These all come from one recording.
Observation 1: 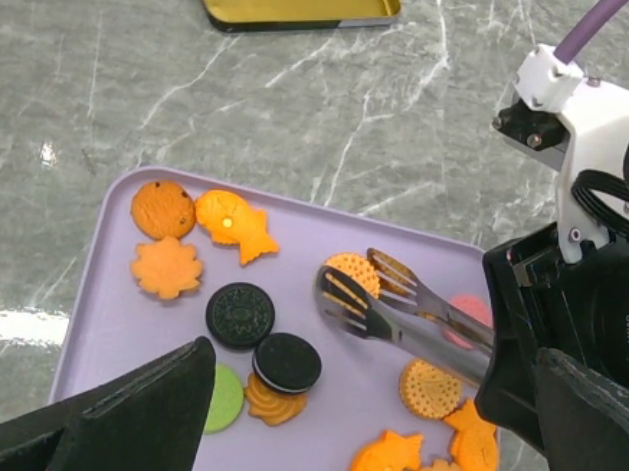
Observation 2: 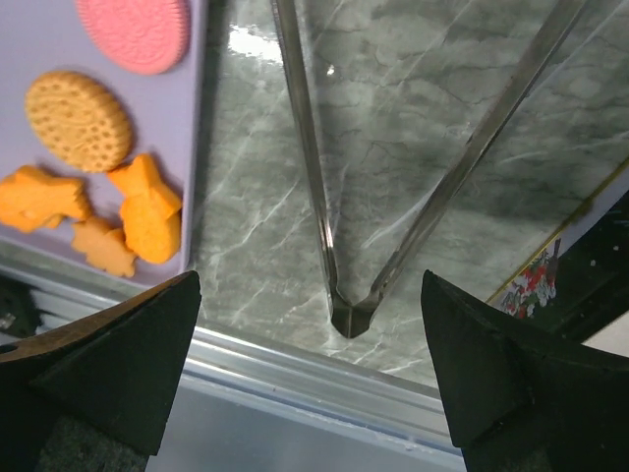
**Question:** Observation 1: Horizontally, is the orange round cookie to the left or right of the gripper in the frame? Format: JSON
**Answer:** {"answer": "right"}

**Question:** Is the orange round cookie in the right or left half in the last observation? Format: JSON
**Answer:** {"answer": "left"}

